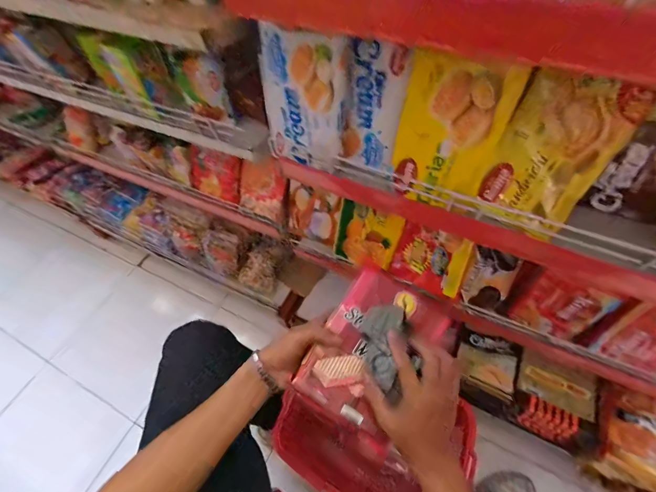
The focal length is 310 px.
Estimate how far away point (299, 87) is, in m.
0.438
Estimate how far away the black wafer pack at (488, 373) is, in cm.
73.6
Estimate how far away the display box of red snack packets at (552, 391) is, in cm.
69.2
